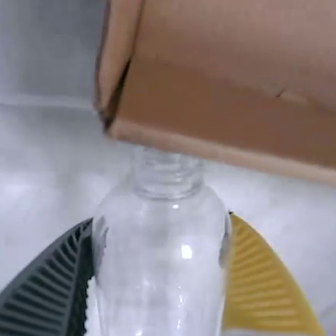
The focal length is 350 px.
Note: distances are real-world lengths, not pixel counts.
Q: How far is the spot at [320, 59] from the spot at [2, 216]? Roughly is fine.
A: ~132 mm
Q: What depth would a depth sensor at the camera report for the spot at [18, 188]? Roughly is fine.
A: ~137 mm
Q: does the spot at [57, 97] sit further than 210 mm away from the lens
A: No
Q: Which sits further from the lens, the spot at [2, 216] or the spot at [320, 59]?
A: The spot at [2, 216]
